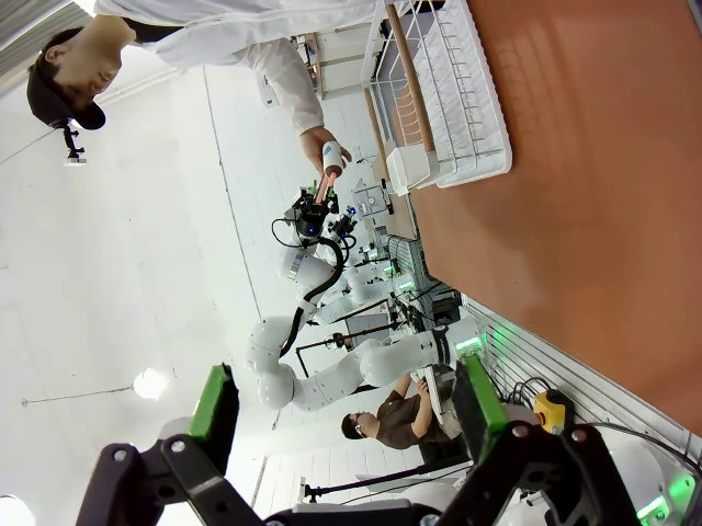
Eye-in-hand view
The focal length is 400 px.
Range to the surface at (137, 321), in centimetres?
352.5

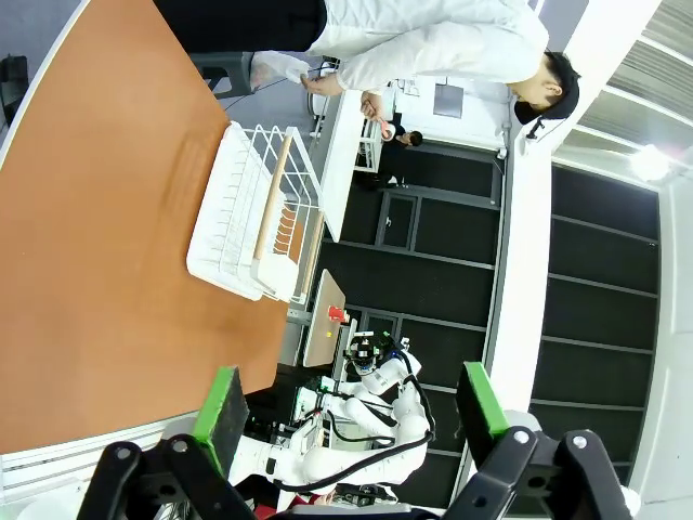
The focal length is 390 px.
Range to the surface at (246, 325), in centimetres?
101.9

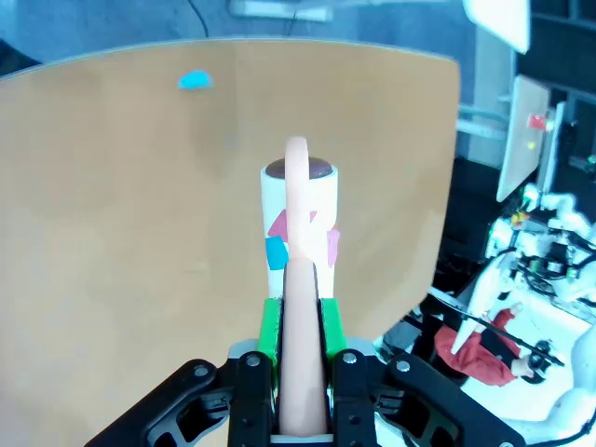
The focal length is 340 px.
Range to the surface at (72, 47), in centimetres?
74.1

